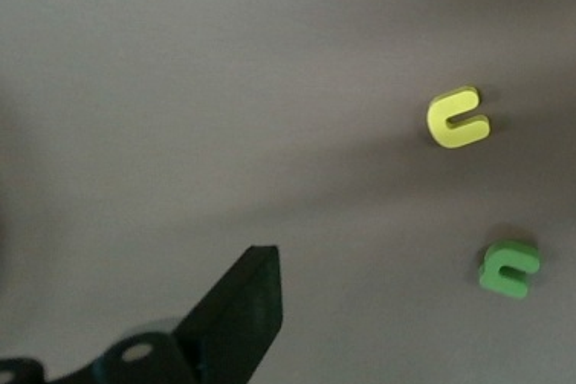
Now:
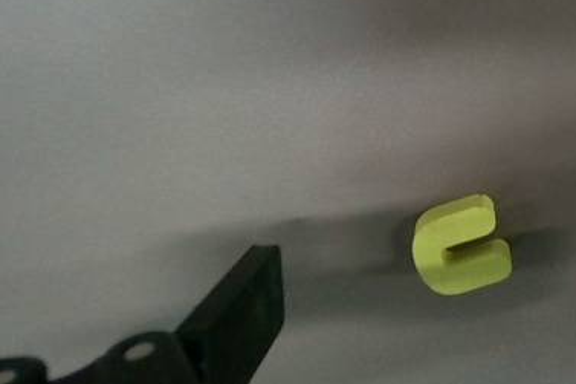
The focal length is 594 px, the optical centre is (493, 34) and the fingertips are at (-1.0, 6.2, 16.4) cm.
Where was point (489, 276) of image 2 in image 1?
[476, 135]
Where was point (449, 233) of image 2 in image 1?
[450, 108]
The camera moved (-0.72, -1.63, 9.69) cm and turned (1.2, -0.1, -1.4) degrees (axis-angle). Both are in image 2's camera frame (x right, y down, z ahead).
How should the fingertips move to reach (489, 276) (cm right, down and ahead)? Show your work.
In image 1: (476, 135)
Lens distortion: small
Corrected for the turn = (476, 135) rotated by (-1.2, 0.1, 1.4) degrees = (474, 147)
Parallax in y = 147 - 276 = -129 px
Pixels from centre = 147 - 34 = 113 px
Depth = (focal length * move down - pixels from centre * move ahead) / parallax = (594 * (-1.63) - 113 * 9.69) / (-129) = (-968.22 - 1094.97) / (-129) = -2063.19 / (-129) = 16.0 cm
Right of the camera = (x - centre x) * depth / focal length = (489 - 493) * 16.0 / 594 = -0.1 cm
Down from the camera = (y - centre y) * depth / focal length = (276 - 34) * 16.0 / 594 = 6.5 cm
From the fingertips = (right, down, depth) - fingertips = (-0.1, 6.5, 16.0) - (-1.0, 6.2, 16.4) = (0.9, 0.3, -0.4) cm
Would closing now pinch that exact spot? yes
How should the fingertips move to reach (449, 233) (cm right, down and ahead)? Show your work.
In image 1: (450, 108)
Lens distortion: small
Corrected for the turn = (450, 108) rotated by (-1.2, 0.1, 1.4) degrees = (449, 120)
Parallax in y = 120 - 233 = -113 px
Pixels from centre = 120 - 34 = 86 px
Depth = (focal length * move down - pixels from centre * move ahead) / parallax = (594 * (-1.63) - 86 * 9.69) / (-113) = (-968.22 - 833.34) / (-113) = -1801.56 / (-113) = 15.9 cm
Right of the camera = (x - centre x) * depth / focal length = (449 - 493) * 15.9 / 594 = -1.2 cm
Down from the camera = (y - centre y) * depth / focal length = (233 - 34) * 15.9 / 594 = 5.3 cm
From the fingertips = (right, down, depth) - fingertips = (-1.2, 5.3, 15.9) - (-1.0, 6.2, 16.4) = (-0.2, -0.9, -0.5) cm
Would closing now pinch that exact spot? yes
